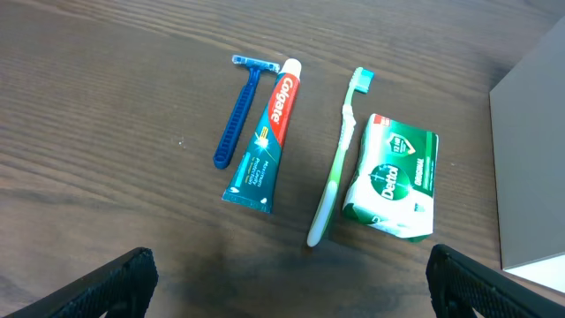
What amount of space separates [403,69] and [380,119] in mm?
114

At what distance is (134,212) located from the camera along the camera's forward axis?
19.5cm

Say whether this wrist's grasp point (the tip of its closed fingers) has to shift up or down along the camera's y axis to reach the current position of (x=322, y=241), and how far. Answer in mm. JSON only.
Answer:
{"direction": "down", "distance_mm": 22}

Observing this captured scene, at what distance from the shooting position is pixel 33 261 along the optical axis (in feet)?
0.568

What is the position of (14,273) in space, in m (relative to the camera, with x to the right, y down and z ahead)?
(-0.161, 0.067, 0.169)

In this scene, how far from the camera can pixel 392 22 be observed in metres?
0.345

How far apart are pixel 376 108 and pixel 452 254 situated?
0.664 feet

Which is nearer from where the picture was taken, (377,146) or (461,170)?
(377,146)

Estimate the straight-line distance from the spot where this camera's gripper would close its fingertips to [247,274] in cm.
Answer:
9.7

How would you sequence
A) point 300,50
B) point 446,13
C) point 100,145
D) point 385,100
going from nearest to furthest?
point 100,145, point 385,100, point 300,50, point 446,13

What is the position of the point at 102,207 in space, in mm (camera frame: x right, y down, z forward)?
(-124, 32, 195)

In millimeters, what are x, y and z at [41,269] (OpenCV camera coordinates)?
(-147, 66, 171)

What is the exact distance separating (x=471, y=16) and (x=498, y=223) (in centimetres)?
29.5

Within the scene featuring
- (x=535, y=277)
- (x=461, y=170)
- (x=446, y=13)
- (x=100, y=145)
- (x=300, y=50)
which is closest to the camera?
(x=535, y=277)

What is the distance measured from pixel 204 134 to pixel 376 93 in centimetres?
16.7

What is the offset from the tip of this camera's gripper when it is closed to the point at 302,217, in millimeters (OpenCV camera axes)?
(14, 7, 109)

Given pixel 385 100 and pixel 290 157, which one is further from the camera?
pixel 385 100

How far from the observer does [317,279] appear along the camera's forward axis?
184 millimetres

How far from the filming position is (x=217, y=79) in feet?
0.877

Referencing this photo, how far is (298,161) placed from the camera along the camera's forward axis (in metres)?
0.229

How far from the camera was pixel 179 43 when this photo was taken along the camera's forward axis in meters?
0.289

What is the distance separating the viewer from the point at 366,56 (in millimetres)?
306

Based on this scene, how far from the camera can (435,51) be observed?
32.2 centimetres

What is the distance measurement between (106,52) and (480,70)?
15.33 inches

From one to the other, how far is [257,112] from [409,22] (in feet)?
0.782

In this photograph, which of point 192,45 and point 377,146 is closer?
point 377,146

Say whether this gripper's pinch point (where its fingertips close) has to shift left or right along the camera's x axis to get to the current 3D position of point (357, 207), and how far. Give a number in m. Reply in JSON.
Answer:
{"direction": "right", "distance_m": 0.048}
